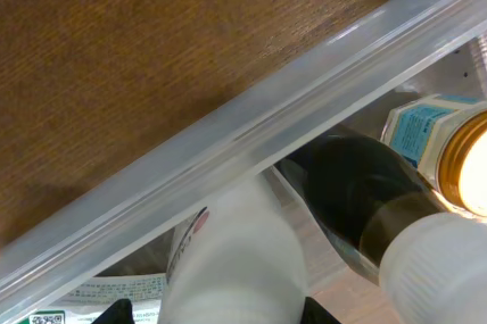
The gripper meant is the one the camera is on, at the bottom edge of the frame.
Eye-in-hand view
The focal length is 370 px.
Input: How far forward of the tool tip is the container located at x=479, y=147, along the tool axis? A rough figure will do. Reply in plain English.
Output: Counting only the direction the gripper points, the container located at x=479, y=147 is ahead of the jaw tips by 5 centimetres.
Input: If I want the fingers aimed exactly at the container located at x=479, y=147, how do I shift them without going forward? A rough figure will do. Reply in plain English.
Output: The alignment correction needed for the container located at x=479, y=147 in the end effector's frame is 9 centimetres to the right and 3 centimetres up.
